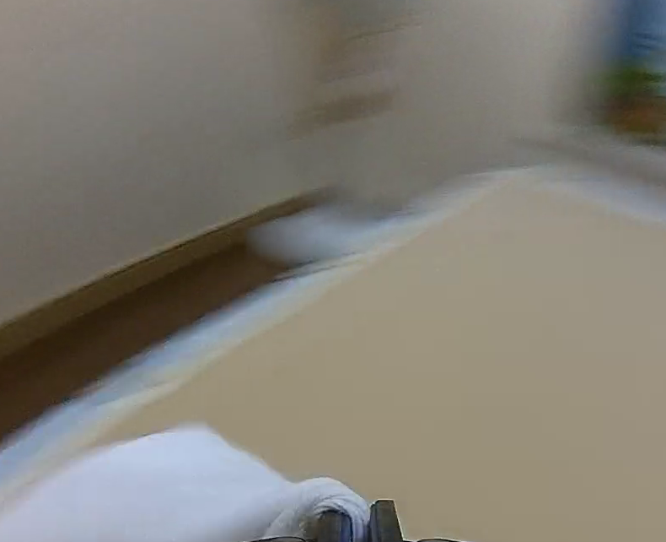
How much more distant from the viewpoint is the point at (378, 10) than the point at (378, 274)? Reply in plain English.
The difference in camera distance, the point at (378, 10) minus the point at (378, 274), is 107 cm.
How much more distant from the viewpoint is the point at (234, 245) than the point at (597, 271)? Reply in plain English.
The difference in camera distance, the point at (234, 245) minus the point at (597, 271), is 119 cm.
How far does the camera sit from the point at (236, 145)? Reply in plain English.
The distance from the camera to the point at (236, 145) is 182 cm.
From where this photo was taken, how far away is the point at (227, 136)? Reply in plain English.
From the lens, the point at (227, 136) is about 178 cm away.
